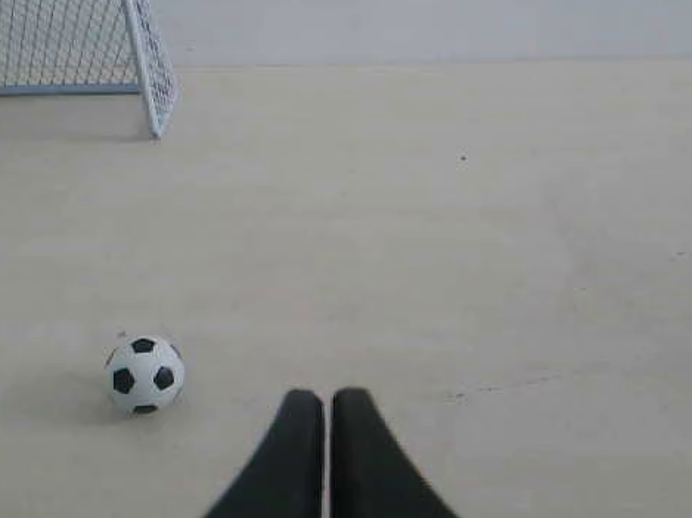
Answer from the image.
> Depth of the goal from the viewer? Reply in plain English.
The estimated depth of the goal from the camera is 66.4 cm.
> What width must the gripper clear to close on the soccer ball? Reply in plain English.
Edge to edge, the soccer ball spans 3.4 cm.
